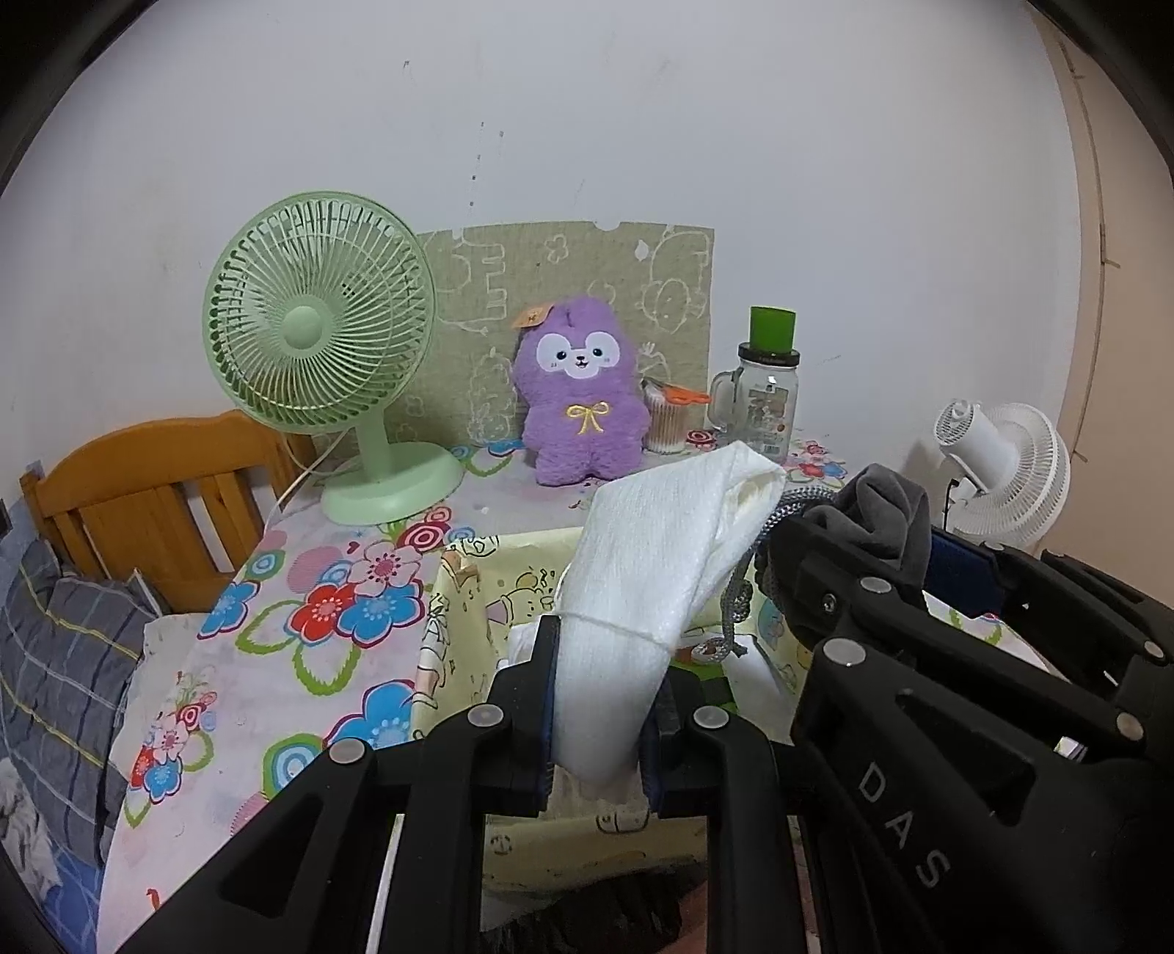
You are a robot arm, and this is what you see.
Operator: The purple plush toy at (588, 422): how wide in cm?
Robot: Approximately 12 cm.
Operator: What's the spatial distance between the purple plush toy at (588, 422) and the green desk fan at (320, 299) in cm?
Robot: Approximately 29 cm.
